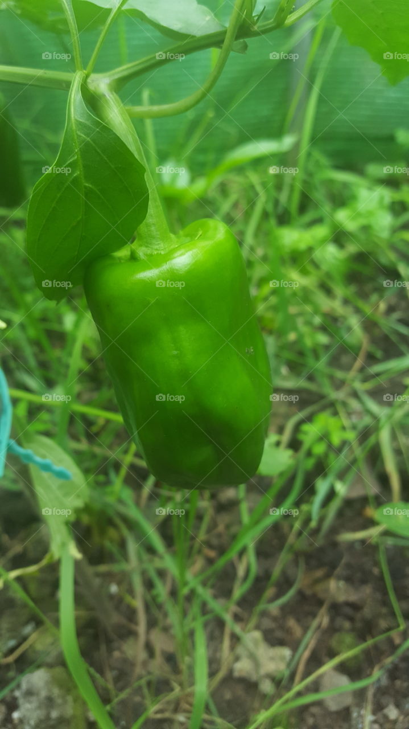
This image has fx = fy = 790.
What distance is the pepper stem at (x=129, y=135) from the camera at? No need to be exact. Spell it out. Thirty centimetres
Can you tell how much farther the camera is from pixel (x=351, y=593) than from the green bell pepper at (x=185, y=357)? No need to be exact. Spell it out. Fifteen centimetres
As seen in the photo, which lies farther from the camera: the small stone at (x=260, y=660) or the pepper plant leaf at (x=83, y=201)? The small stone
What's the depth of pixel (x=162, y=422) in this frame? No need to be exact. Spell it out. Thirty-three centimetres
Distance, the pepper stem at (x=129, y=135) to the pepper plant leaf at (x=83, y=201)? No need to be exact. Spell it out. Three centimetres
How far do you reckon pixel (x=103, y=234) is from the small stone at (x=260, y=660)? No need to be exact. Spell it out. Twenty-seven centimetres
